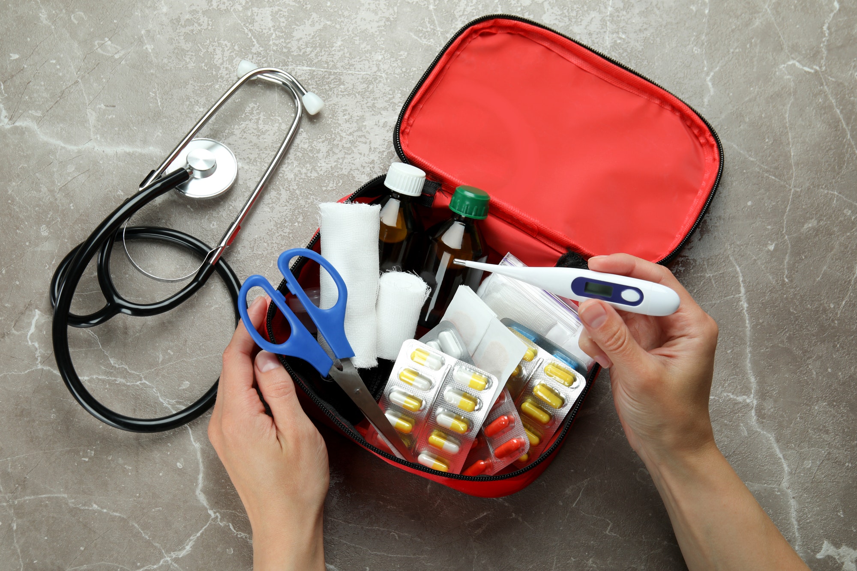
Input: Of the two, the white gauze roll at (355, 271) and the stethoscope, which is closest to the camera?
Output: white gauze roll
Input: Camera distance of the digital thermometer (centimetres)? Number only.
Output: 36.1
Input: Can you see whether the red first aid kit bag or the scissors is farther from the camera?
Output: red first aid kit bag
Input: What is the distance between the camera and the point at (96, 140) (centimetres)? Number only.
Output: 48.8
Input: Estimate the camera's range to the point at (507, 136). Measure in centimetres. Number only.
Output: 44.9
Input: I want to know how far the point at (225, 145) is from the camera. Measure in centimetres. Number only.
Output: 49.0
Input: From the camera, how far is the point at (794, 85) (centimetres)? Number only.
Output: 49.8
